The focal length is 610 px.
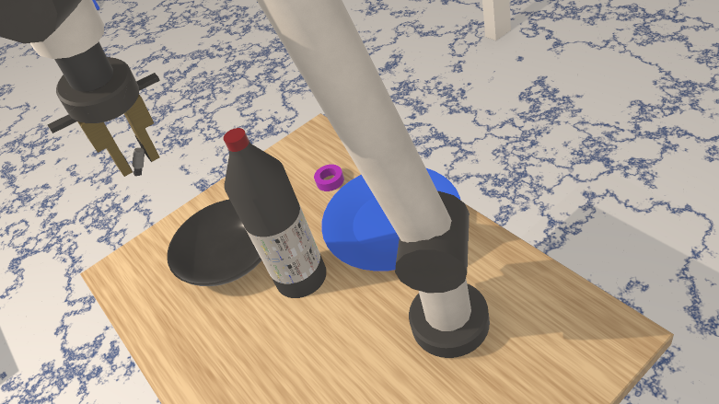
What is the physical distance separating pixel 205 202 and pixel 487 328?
0.624 meters

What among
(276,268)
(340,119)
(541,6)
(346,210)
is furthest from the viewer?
(541,6)

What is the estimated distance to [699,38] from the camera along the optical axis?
2.312m

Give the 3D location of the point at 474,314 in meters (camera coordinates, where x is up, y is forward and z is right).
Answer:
(-0.159, 0.860, 0.163)

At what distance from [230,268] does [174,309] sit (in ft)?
0.373

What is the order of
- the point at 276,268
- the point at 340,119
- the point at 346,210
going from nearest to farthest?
the point at 340,119 < the point at 276,268 < the point at 346,210

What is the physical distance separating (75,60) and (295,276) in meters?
0.477

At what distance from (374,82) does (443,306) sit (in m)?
0.352

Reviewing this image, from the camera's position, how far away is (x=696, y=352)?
1.477 metres

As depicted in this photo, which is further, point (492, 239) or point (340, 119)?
point (492, 239)

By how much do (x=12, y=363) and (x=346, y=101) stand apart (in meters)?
1.836

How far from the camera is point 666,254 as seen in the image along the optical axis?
5.533 ft

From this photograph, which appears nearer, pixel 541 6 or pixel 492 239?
pixel 492 239

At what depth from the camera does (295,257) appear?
92.8cm

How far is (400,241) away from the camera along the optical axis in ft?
2.443

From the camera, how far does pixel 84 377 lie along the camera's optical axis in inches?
72.55

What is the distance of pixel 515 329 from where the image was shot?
0.867 meters

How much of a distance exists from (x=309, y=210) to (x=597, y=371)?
56.5 centimetres

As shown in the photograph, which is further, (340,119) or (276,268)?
(276,268)

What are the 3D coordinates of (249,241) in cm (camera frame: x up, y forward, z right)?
(-7.1, 110.3, -19.9)

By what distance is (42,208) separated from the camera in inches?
97.25

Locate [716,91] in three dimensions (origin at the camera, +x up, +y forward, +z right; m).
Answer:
(0.386, 2.089, 1.248)

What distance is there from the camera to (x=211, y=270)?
42.32 inches
